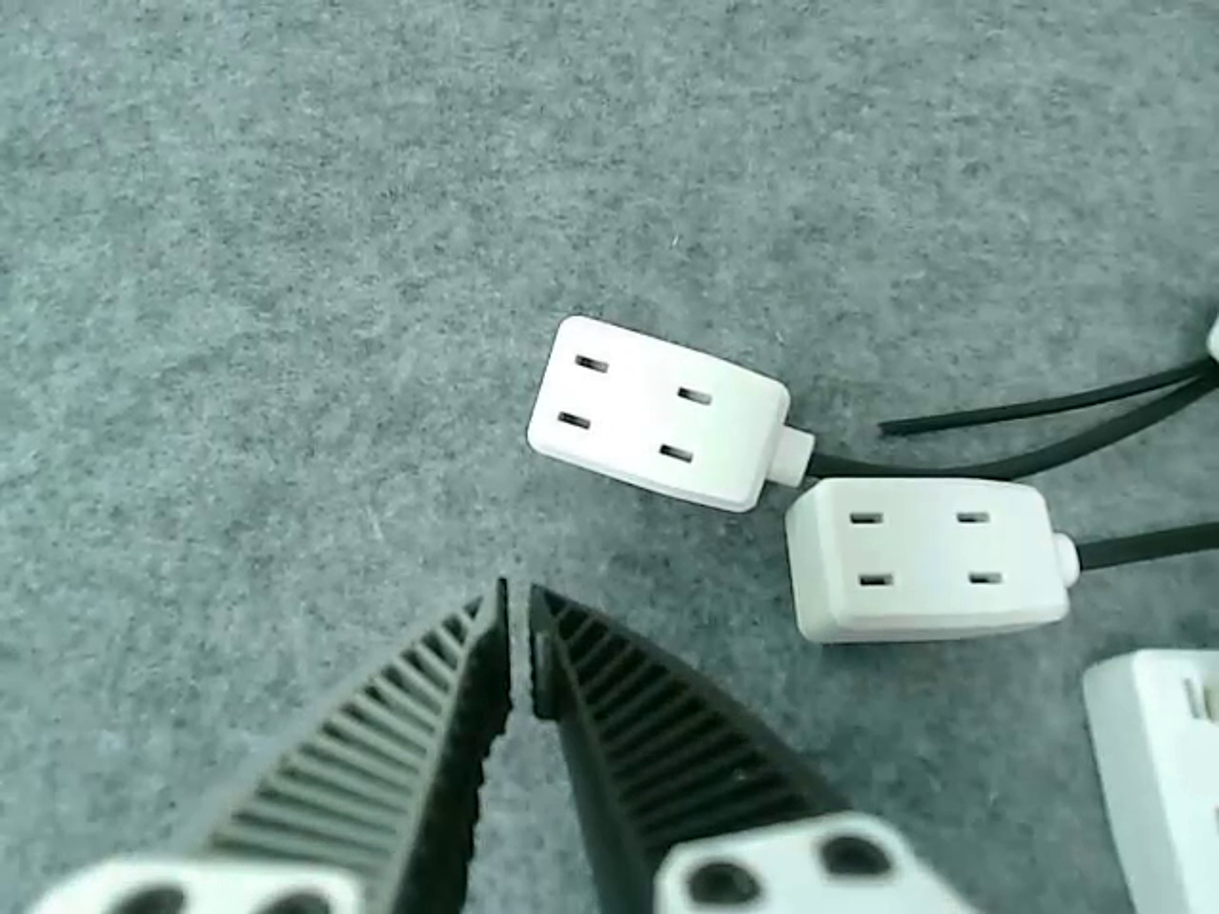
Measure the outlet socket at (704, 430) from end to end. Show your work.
True size ≈ 5.7 cm
Endpoints: (541, 379), (808, 463)
Size in the image = √((808 − 541)² + (463 − 379)²) = 280 px
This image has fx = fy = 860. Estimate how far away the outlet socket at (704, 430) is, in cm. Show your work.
Distance = focal length × true size ÷ size in the image = 860 × 5.7 ÷ 280 = 17.5 cm
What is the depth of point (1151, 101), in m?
0.24
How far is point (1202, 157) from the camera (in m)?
0.23
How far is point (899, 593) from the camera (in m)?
0.16
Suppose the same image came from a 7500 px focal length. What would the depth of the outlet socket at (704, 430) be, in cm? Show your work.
Distance = focal length × true size ÷ size in the image = 7500 × 5.7 ÷ 280 = 152.7 cm
